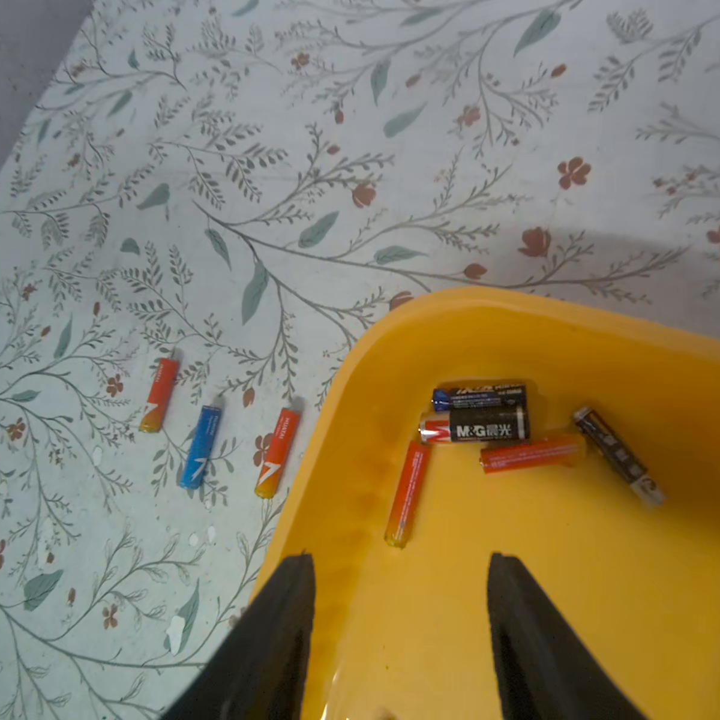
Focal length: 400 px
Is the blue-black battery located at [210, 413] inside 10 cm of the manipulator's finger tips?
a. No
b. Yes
a
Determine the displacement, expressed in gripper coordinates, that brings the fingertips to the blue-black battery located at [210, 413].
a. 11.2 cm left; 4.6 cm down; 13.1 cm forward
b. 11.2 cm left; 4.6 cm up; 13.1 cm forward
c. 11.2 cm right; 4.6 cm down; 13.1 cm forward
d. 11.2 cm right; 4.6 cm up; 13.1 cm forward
a
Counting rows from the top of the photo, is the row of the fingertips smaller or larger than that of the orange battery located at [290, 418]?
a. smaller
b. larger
b
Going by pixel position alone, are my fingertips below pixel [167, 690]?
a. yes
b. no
b
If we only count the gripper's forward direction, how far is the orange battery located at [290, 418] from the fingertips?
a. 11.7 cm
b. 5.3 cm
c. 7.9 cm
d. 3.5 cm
a
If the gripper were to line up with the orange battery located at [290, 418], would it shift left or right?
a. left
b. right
a
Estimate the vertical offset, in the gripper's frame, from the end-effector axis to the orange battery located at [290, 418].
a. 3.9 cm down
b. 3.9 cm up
a
